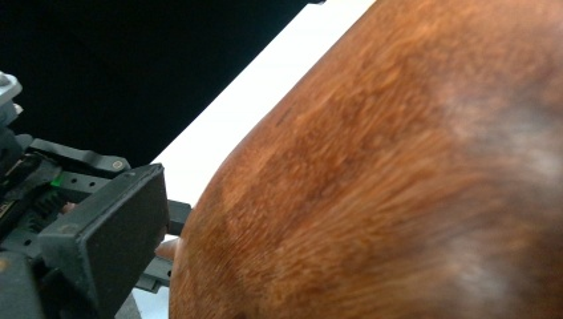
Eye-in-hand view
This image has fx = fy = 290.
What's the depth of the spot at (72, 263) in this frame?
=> It's roughly 62 millimetres from the lens.
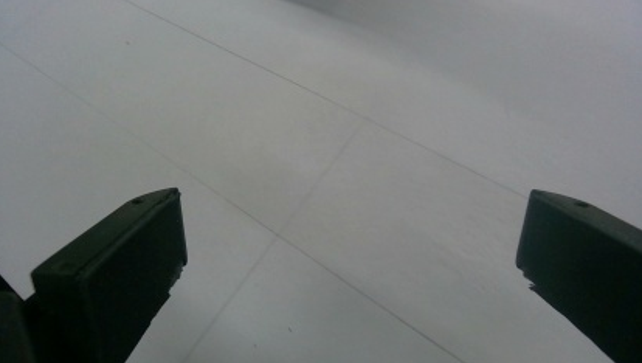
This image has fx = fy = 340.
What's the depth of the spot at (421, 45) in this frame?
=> It's roughly 239 millimetres from the lens.
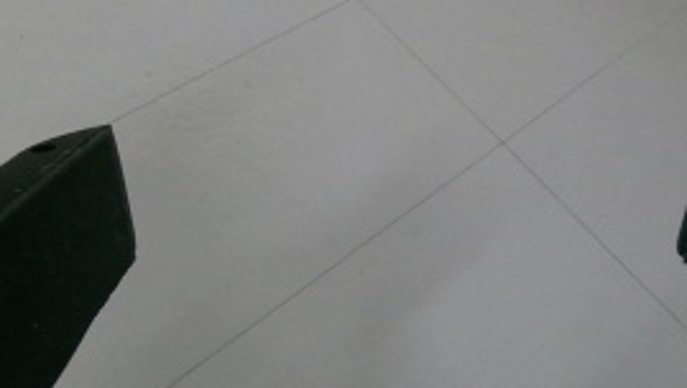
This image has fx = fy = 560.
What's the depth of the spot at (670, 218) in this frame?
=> It's roughly 205 millimetres from the lens.
